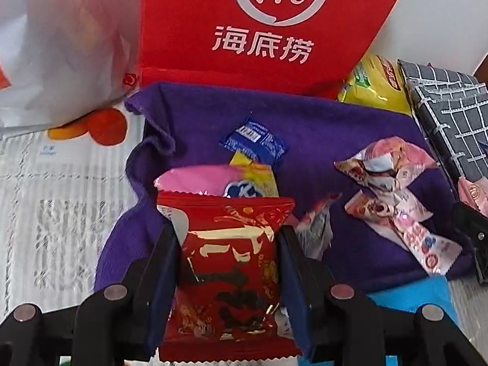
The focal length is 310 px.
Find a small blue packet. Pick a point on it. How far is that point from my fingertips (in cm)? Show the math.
Where the fingertips would meet: pixel (226, 236), depth ≈ 13.1 cm
Small blue packet: pixel (250, 138), depth ≈ 29.4 cm
Ahead = object depth - fingertip depth = 29.4 - 13.1 = 16.3 cm
Right of the fingertips ≈ 2.3 cm
Down from the fingertips ≈ -5.1 cm
Straight-line distance = sqrt(ahead^2 + right^2 + down^2) = sqrt(16.3^2 + 2.3^2 + (-5.1)^2) = 17.2 cm
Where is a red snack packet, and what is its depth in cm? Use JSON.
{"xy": [228, 288], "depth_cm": 10.5}
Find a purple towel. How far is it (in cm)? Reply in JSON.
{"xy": [186, 117], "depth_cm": 30.6}
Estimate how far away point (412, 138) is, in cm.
34.4
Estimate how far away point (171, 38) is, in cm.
25.8
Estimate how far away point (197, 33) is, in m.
0.258
